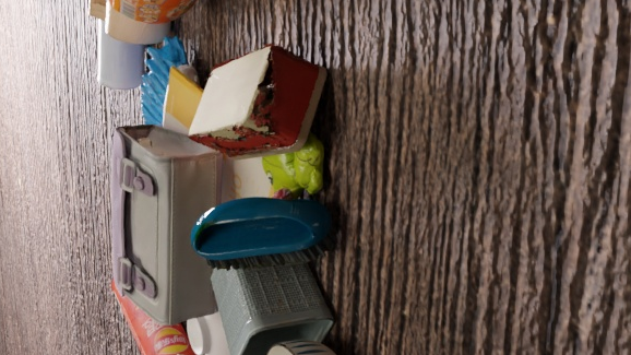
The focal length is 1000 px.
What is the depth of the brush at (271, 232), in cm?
94.3
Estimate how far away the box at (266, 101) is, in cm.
96.4
